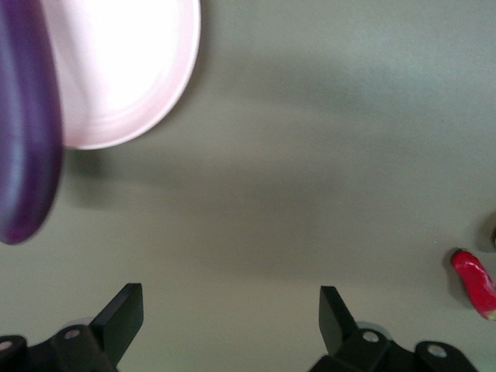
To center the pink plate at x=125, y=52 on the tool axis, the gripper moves 3.5 in to the left and 6.4 in up.
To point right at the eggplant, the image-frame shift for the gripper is up.
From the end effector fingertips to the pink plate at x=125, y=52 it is 8.0 in.
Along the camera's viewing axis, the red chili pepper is 14.3 in out.
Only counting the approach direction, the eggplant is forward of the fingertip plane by 1.9 in.
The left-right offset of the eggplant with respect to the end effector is 5.5 in to the left.
